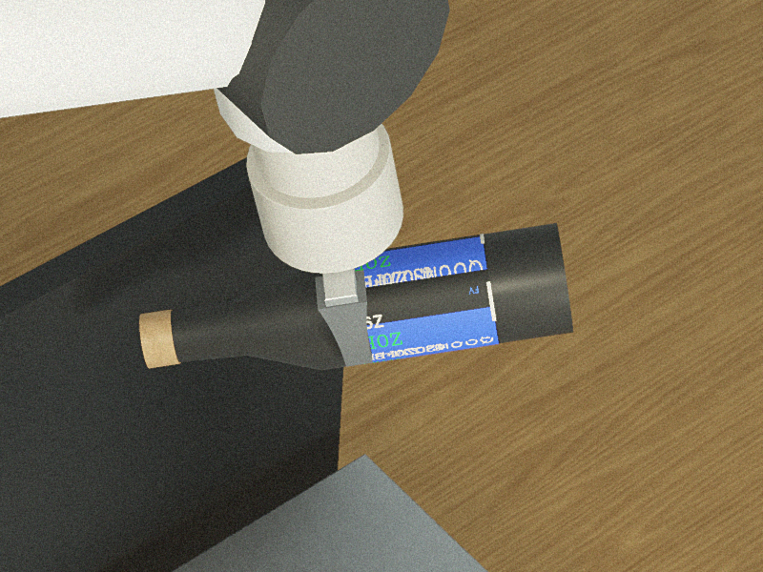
The bottle near (400,305) lies at roughly 4.5 feet from the camera.
Pixel (340,235) lies at roughly 4.3 feet from the camera.
Pixel (724,23) lies at roughly 9.8 feet from the camera.
